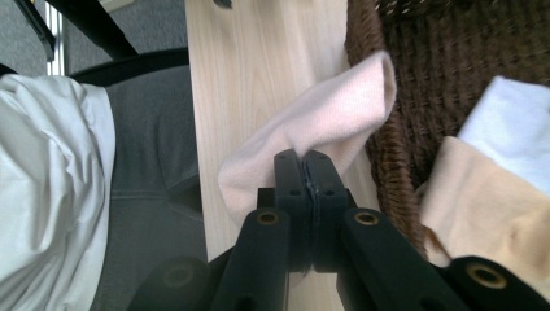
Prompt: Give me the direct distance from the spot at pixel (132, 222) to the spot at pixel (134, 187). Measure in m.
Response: 0.046 m

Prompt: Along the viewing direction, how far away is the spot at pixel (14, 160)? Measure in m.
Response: 0.280 m

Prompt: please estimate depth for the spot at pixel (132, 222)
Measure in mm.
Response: 369 mm

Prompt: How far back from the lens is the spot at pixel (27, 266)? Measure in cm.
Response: 27.9 cm

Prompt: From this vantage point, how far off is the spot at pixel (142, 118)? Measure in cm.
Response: 38.6 cm

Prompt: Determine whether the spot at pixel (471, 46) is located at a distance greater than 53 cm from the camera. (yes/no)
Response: no

